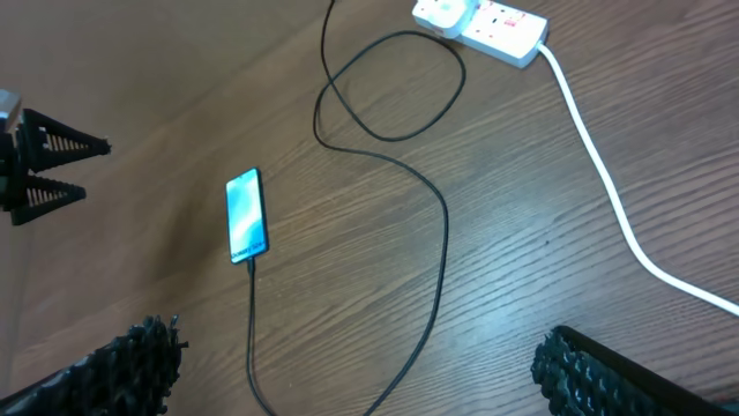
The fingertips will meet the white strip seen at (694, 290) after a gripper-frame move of 303mm to the right, 143mm down and 211mm forward.
